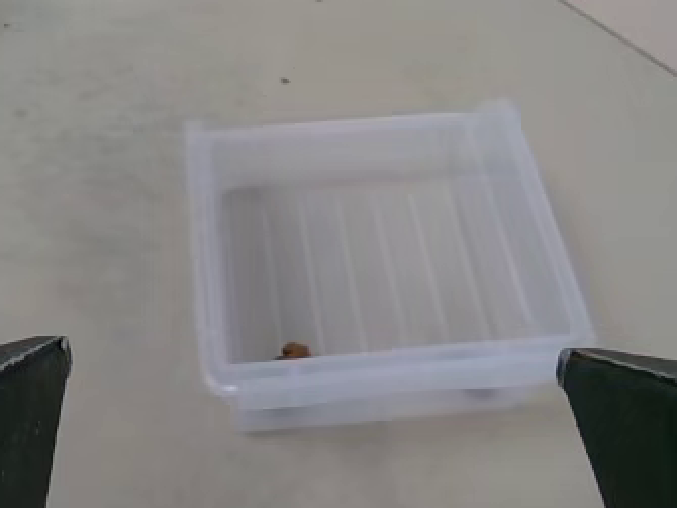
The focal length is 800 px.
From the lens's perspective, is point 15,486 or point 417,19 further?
point 417,19

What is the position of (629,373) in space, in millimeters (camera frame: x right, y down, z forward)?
(32, 13, 91)

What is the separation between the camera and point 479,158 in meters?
0.301

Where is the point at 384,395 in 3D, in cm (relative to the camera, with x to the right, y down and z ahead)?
(1.3, 4.3, 24.6)

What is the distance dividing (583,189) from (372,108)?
0.083 metres

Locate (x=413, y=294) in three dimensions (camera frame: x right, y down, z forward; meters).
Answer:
(0.024, 0.014, 0.267)

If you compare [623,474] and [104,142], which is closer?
[623,474]

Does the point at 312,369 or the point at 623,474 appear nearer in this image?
the point at 623,474

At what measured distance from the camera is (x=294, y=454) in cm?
23.4

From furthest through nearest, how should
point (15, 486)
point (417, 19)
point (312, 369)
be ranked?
point (417, 19) > point (312, 369) > point (15, 486)

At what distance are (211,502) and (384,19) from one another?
215 mm

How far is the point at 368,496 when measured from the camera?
0.749 feet

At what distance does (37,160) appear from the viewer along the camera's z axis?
290mm

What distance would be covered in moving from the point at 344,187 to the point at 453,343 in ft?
0.231

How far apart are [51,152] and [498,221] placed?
165 millimetres

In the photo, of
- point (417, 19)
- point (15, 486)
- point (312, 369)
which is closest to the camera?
point (15, 486)

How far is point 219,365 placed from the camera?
244mm

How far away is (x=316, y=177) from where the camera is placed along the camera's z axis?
291 mm

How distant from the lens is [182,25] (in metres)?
0.335

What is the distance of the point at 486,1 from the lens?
35.5cm

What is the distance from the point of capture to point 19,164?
28.9 cm

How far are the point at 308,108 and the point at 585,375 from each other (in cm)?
22.7

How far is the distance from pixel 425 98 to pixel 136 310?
0.140m
